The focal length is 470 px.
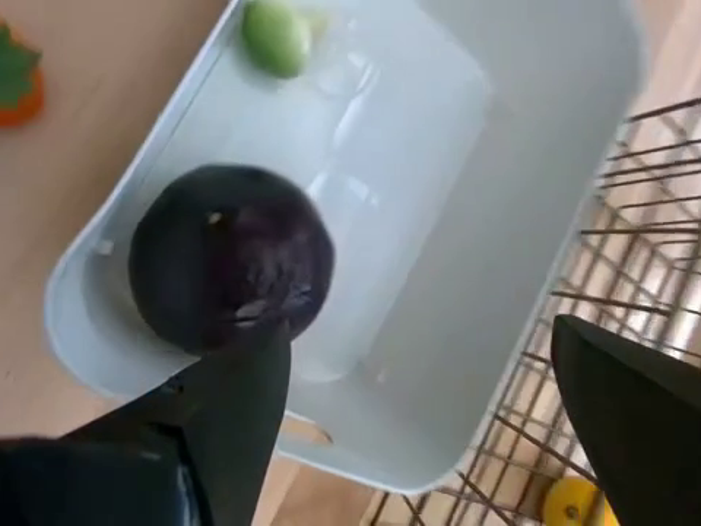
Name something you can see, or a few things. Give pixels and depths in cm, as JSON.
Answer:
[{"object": "purple ball", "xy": [232, 278], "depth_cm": 14.2}]

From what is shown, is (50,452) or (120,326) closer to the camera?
(50,452)

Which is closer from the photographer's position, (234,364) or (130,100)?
(234,364)

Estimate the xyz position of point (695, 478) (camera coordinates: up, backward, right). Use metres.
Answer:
(-0.030, -0.063, 0.048)

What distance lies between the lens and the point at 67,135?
0.571 ft

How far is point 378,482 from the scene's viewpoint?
14.7 centimetres

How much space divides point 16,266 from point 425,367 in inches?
6.24

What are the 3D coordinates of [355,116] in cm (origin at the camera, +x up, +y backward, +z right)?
(6.7, -21.7, 0.3)

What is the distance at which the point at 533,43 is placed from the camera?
8.17 inches

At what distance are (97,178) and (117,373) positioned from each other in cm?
9.2

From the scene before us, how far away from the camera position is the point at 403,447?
17.0 centimetres

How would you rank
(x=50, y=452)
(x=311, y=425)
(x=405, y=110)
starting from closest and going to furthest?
(x=50, y=452) → (x=311, y=425) → (x=405, y=110)

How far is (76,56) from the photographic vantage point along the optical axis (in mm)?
172

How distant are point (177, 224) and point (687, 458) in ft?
0.433

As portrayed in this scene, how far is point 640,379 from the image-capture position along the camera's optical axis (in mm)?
74

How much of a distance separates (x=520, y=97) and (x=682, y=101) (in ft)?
0.569

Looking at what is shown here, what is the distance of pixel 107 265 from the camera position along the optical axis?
0.162 meters

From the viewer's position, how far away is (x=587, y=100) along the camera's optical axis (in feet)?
0.633
